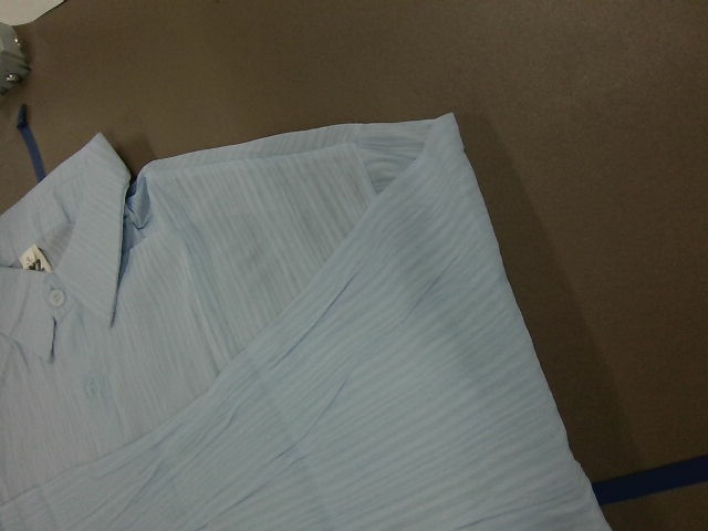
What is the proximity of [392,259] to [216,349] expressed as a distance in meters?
0.125

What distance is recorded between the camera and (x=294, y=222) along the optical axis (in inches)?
11.18

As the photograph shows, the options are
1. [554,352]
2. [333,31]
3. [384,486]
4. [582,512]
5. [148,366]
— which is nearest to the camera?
[582,512]

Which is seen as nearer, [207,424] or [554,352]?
[554,352]

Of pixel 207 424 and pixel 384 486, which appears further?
pixel 207 424

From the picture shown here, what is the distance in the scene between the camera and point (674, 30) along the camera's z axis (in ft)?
0.698

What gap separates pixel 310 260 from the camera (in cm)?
28.0

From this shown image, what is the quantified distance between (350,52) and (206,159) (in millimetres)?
108

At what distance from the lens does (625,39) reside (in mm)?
220

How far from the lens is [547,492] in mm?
213

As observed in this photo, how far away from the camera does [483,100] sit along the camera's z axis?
0.244 meters

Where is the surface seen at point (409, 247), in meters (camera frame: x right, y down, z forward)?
(0.027, -0.008, 0.251)

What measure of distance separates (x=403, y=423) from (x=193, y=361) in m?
0.138

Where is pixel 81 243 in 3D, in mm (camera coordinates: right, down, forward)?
(-189, -14, 352)

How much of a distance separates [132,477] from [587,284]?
29.8 centimetres

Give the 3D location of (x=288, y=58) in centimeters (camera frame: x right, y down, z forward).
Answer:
(-3.8, -11.7, 29.0)

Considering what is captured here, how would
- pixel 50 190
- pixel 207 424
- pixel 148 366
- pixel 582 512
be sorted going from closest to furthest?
pixel 582 512 < pixel 207 424 < pixel 148 366 < pixel 50 190

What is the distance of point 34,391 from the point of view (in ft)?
1.231

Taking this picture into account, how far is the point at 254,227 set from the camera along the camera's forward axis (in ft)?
0.969

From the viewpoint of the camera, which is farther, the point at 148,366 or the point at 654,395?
the point at 148,366

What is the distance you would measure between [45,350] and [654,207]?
392 mm

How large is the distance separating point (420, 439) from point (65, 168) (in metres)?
0.304

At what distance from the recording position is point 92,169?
34.5 cm
